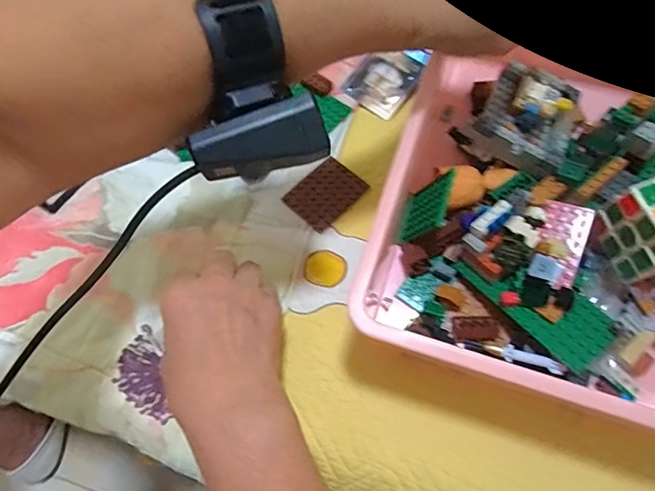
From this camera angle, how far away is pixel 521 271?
349 mm

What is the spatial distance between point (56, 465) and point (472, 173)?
0.765 meters

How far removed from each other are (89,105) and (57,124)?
16 mm

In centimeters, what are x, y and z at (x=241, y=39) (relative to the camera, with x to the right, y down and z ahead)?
(-4.1, -9.8, 23.3)

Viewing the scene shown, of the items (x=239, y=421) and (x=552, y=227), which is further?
(x=552, y=227)

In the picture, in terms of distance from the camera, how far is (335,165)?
1.444 feet

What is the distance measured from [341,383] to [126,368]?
16.1 centimetres

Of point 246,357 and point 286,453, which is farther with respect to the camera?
point 246,357

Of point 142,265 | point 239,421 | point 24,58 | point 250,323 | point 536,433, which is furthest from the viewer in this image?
point 142,265

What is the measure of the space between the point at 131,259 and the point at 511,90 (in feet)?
1.113

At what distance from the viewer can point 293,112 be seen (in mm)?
250

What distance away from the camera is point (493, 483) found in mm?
335

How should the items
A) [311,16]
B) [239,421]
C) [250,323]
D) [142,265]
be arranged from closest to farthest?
[311,16] < [239,421] < [250,323] < [142,265]

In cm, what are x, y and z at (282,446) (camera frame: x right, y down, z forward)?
(-2.4, 10.7, 26.1)

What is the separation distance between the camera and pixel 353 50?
10.34 inches

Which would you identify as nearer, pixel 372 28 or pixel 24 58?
pixel 24 58

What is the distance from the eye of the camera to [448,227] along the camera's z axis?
37.6 cm

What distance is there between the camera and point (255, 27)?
0.760 ft

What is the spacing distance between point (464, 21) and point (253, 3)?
0.378 ft

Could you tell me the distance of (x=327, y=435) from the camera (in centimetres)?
34.7

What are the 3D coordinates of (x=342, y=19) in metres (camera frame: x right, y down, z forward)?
(0.007, -0.113, 0.246)

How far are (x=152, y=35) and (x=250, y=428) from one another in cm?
20.1

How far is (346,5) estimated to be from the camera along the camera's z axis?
0.243 metres
